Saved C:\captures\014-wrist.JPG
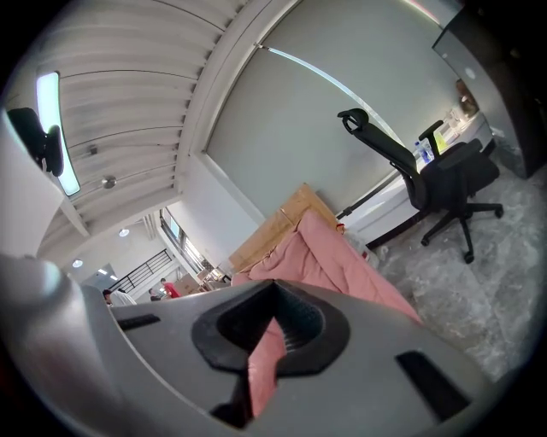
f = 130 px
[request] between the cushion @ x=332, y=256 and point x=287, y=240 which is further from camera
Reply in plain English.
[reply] My answer is point x=287, y=240.
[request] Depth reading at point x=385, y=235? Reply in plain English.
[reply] It's 37.6in away.
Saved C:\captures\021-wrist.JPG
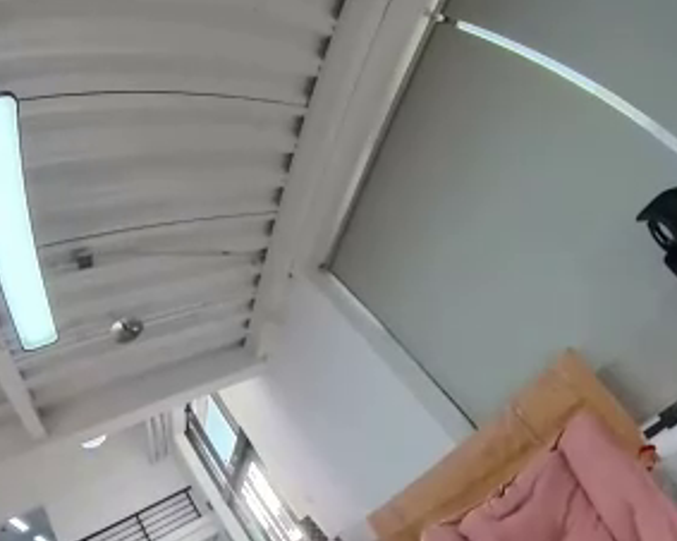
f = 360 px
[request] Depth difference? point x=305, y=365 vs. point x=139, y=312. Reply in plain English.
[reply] Around 19.2in, I think.
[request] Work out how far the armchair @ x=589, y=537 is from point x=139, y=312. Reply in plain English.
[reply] The distance is about 97.4in.
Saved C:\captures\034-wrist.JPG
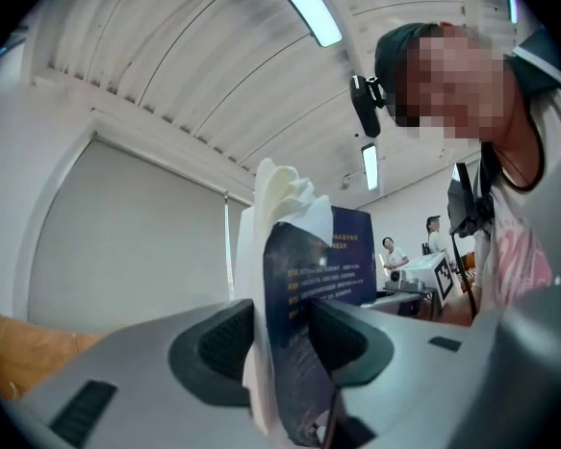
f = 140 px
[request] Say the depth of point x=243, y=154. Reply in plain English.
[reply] Looks like 69.2in.
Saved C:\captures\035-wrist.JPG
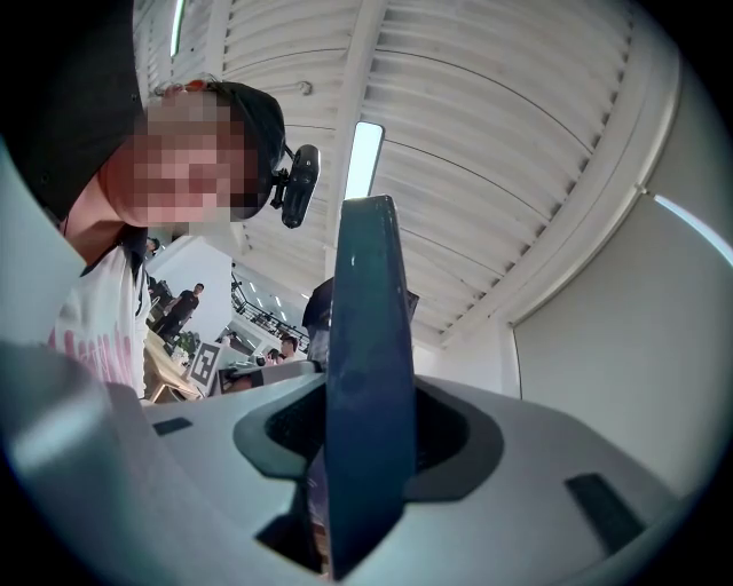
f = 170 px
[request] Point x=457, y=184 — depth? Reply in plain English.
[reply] It's about 44.9in away.
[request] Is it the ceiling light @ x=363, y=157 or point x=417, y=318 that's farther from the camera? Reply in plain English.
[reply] Point x=417, y=318, by depth.
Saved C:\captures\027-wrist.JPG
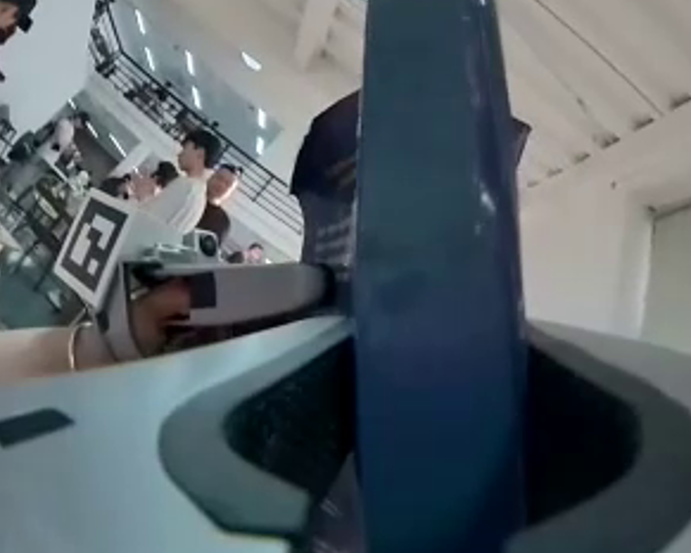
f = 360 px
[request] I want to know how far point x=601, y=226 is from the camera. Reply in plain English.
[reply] Point x=601, y=226 sits about 59.4in away.
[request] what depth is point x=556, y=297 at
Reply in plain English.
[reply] Close to 64.1in.
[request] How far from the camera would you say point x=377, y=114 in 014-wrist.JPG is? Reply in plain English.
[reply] About 28.8in from the camera.
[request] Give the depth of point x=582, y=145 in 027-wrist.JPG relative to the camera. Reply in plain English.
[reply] Its depth is about 63.9in.
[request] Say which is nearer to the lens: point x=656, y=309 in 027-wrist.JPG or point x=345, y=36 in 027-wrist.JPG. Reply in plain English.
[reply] The nearer one is point x=656, y=309 in 027-wrist.JPG.
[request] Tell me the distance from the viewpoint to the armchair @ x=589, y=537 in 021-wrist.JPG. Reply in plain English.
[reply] About 22.5in from the camera.
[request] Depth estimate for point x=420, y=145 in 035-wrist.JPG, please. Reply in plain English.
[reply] It's roughly 41.2in from the lens.
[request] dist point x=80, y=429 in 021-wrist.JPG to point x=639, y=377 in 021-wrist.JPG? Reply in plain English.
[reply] 126.6in
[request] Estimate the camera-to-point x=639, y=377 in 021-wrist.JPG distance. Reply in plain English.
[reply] 48.3in from the camera.
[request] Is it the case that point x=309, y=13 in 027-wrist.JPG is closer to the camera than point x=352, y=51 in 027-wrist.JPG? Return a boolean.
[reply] true
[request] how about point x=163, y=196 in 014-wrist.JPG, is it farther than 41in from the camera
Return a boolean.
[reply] true
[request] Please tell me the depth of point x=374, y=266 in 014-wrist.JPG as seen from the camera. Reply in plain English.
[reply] Estimated at 32.6in.
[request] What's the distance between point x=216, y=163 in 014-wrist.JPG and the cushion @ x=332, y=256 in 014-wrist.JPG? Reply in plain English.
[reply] Roughly 77.7in.
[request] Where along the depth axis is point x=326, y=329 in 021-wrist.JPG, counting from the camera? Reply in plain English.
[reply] Somewhere near 95.0in.
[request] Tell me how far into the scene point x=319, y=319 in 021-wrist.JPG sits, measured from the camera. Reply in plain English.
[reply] Maybe 97.0in.
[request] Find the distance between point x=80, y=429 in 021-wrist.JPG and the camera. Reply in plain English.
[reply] Around 77.9in.
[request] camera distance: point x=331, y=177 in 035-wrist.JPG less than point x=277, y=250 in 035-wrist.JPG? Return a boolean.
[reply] true
